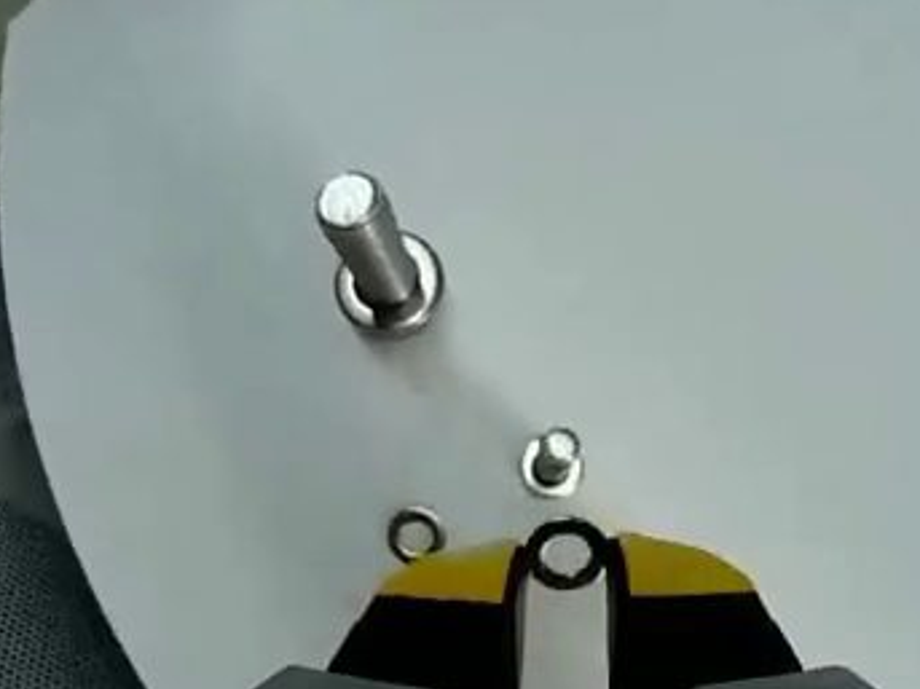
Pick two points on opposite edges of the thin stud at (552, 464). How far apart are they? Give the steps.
True size ≈ 2.2 cm
Opposite edges: (552, 430), (552, 497)
Apparent size = 497 − 430 = 67 px
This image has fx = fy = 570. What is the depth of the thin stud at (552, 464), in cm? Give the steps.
Distance from the camera = focal length × true size ÷ apparent size = 570 × 2.2 ÷ 67 = 18.7 cm
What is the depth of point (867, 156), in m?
0.233
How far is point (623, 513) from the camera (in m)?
0.170
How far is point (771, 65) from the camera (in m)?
0.252
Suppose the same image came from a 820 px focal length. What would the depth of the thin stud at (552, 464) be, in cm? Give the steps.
Distance from the camera = focal length × true size ÷ apparent size = 820 × 2.2 ÷ 67 = 26.9 cm
